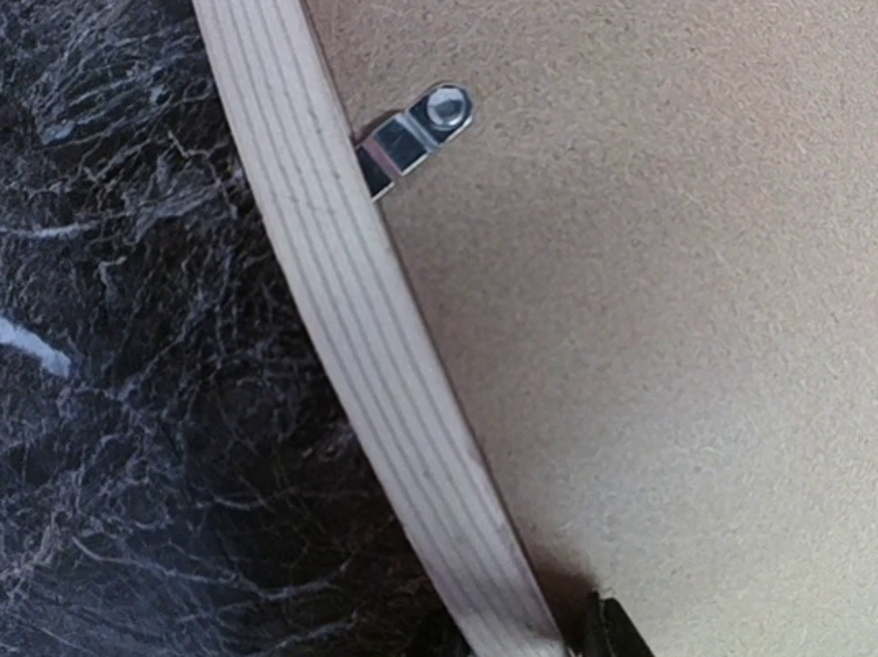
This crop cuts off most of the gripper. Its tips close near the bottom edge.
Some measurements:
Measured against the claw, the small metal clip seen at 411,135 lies left.
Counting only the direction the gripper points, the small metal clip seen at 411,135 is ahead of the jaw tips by 2.8 cm.
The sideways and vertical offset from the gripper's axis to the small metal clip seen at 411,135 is 1.8 cm left and 8.0 cm up.
